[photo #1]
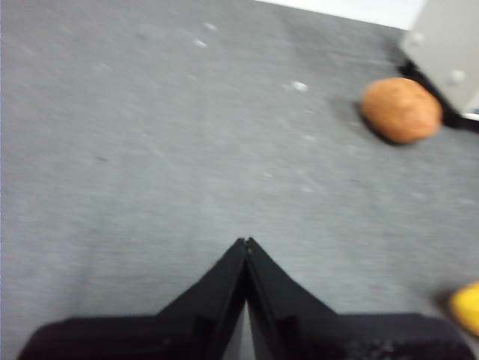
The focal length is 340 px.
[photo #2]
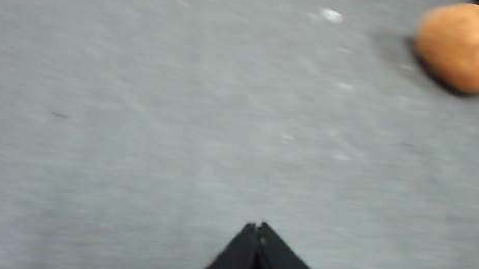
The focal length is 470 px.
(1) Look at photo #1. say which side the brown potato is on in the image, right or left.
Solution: Right
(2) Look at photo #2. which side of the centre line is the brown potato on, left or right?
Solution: Right
